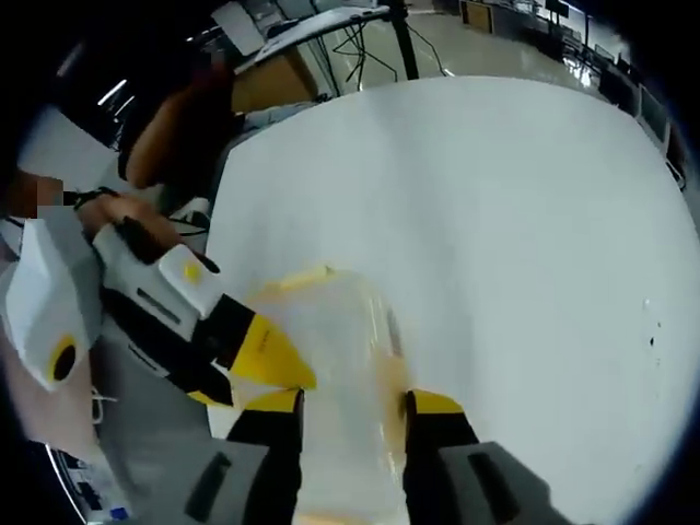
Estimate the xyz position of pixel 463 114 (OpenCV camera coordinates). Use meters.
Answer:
(0.156, -0.232, 0.231)

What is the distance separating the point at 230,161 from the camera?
357 mm

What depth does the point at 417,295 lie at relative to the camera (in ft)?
0.62

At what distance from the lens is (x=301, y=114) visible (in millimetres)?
332

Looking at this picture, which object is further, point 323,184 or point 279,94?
point 279,94

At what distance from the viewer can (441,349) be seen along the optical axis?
17.2 cm

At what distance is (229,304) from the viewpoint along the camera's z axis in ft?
0.30

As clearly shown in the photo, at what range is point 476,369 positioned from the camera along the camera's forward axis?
158mm

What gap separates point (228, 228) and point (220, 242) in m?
0.02

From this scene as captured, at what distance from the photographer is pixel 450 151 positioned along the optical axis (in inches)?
8.65

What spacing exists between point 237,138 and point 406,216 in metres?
0.75

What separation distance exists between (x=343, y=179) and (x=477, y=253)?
16.6 cm

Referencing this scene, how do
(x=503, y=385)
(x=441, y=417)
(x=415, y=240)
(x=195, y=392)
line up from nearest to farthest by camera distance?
(x=441, y=417) → (x=195, y=392) → (x=503, y=385) → (x=415, y=240)

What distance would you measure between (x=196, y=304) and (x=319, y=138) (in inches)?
12.02

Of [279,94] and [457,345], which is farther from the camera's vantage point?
[279,94]

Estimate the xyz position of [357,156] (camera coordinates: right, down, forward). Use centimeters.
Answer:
(0.7, -15.2, 25.5)

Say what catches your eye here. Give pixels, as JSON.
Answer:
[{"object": "container", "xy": [334, 350]}]

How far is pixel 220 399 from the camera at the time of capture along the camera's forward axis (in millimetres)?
131
